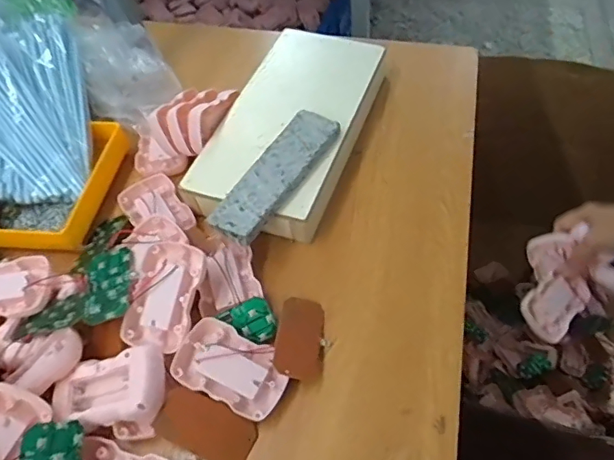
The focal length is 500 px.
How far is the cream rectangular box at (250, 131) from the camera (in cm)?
56.1
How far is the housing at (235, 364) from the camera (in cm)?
40.4
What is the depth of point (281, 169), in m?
0.48
